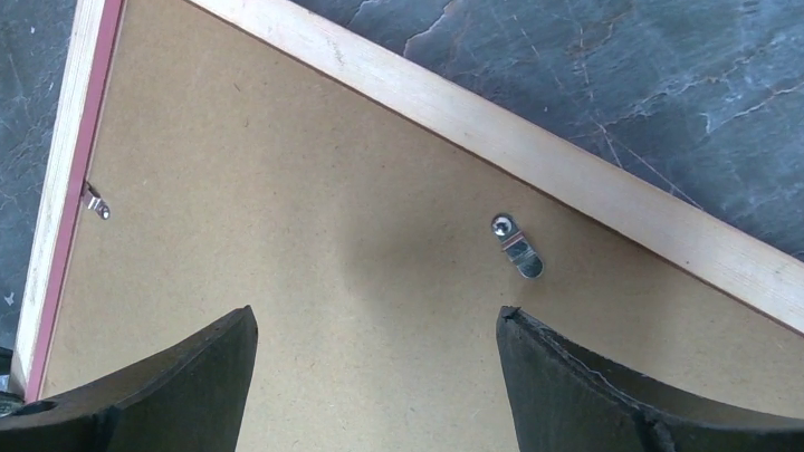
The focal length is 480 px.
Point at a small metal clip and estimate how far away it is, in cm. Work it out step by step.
Pixel: (523, 256)
Edge pixels: (495, 216), (536, 276)
Size in pixels = sqrt((536 - 495)^2 + (276 - 216)^2) = 73 px
Real size ≈ 2.4 cm
Distance from the camera = focal length * real size / size in pixels = 480 * 2.4 / 73 = 15.8 cm
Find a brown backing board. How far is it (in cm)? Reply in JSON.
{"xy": [298, 209], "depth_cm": 18.9}
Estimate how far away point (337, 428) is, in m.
0.20
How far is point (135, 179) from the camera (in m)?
0.22
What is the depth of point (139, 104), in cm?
20.7
